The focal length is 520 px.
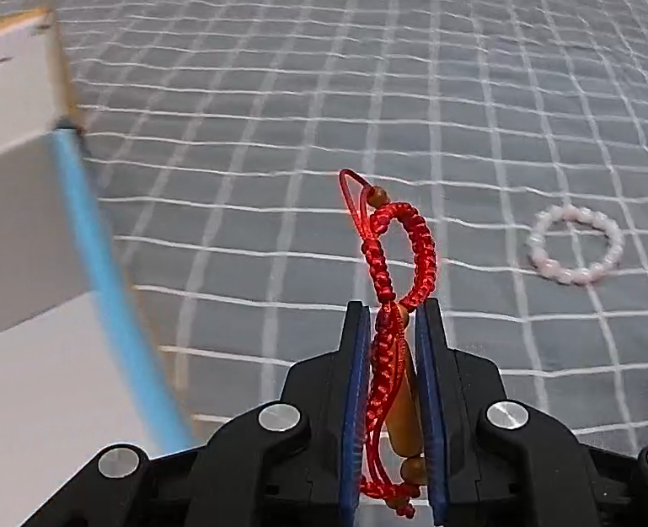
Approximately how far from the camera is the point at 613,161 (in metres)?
0.381

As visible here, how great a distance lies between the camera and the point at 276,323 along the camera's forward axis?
29.5 centimetres

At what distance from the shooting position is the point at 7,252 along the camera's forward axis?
0.246 metres

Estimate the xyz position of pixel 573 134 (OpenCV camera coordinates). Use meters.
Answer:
(0.217, -0.110, 0.405)

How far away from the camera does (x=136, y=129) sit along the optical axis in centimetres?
41.4

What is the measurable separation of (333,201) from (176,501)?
29.4 centimetres

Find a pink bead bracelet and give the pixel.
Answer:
(575,247)

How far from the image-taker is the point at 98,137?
1.333 ft

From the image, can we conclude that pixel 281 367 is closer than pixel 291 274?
Yes

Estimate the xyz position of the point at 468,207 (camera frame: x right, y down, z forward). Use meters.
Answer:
(0.100, -0.038, 0.349)

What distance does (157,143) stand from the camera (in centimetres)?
40.1

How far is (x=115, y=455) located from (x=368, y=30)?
0.532 metres

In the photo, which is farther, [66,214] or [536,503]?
[66,214]

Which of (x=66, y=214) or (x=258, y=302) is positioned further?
(x=258, y=302)

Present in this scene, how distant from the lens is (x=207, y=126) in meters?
0.416

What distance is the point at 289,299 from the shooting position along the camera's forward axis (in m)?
0.304

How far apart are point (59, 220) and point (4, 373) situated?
106 mm

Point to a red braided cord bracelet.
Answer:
(398,233)

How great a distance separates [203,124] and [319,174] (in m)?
0.121
